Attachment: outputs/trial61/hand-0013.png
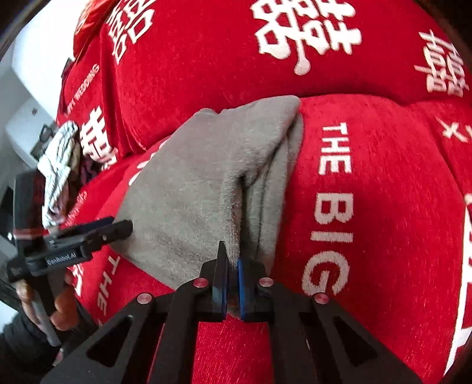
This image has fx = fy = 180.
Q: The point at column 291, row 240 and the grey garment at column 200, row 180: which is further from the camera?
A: The grey garment at column 200, row 180
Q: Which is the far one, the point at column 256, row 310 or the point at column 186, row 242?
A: The point at column 186, row 242
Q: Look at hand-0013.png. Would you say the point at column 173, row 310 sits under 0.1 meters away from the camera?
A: Yes
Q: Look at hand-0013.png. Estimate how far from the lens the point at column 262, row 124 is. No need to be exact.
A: About 0.19 meters
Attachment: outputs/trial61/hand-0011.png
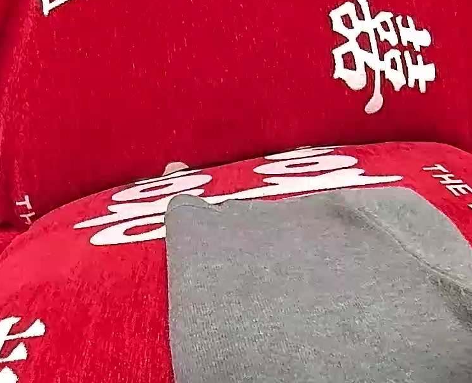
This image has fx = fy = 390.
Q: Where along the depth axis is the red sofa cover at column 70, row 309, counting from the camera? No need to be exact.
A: About 0.29 meters
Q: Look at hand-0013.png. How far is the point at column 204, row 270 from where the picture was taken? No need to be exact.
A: About 0.09 meters
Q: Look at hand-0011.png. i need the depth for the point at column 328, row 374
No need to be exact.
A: About 0.16 meters
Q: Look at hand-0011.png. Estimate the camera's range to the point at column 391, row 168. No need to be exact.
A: About 0.49 meters
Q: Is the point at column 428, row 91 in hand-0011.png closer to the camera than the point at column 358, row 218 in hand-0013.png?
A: No
